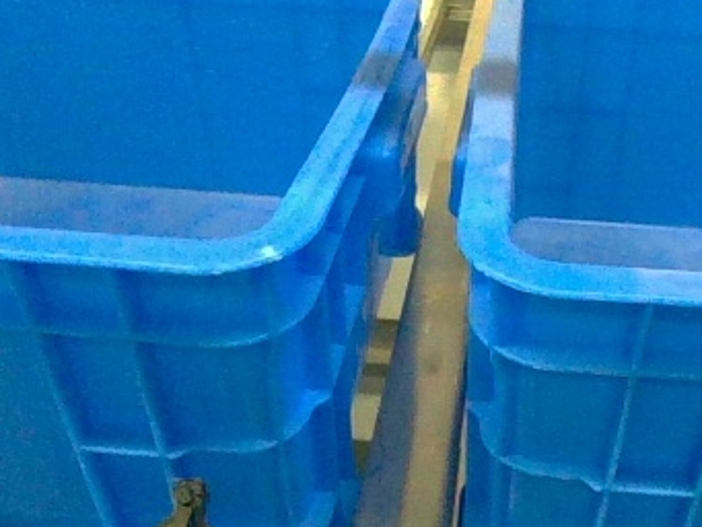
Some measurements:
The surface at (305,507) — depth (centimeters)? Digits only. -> 30.1
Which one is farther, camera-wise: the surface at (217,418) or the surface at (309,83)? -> surface at (309,83)
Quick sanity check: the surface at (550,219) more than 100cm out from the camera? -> No.
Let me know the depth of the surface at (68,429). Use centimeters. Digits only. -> 27.2
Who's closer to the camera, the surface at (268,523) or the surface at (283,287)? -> surface at (283,287)
